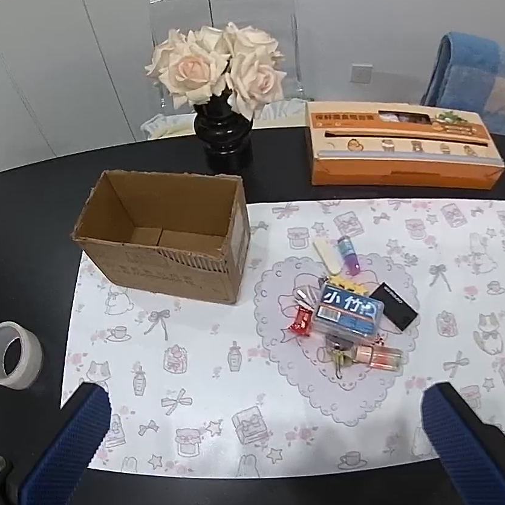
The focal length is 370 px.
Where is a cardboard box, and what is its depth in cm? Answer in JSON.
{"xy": [175, 235], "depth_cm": 55.1}
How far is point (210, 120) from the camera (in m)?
0.52
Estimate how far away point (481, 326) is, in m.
0.47
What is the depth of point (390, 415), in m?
0.43
